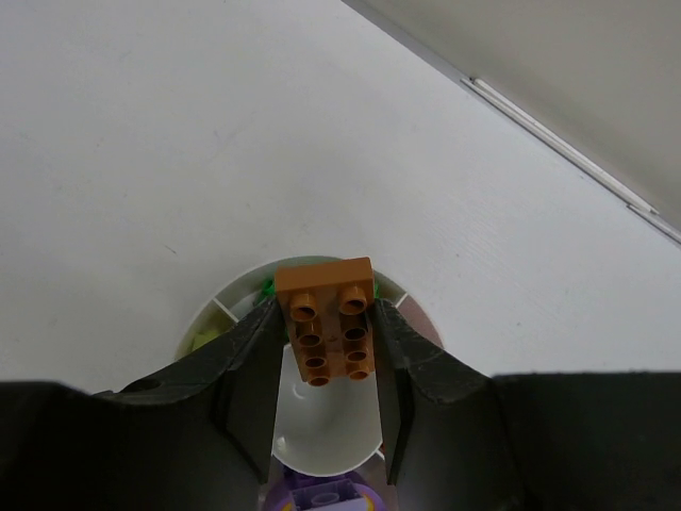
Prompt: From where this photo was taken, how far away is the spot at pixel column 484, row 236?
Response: 0.353 metres

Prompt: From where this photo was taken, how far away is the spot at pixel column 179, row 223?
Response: 0.305 metres

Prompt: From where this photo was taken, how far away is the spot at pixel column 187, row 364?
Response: 0.087 metres

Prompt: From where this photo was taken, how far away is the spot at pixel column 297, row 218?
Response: 0.324 metres

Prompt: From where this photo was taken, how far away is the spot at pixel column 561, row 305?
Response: 0.354 metres

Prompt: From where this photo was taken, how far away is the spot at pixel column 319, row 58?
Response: 0.361 metres

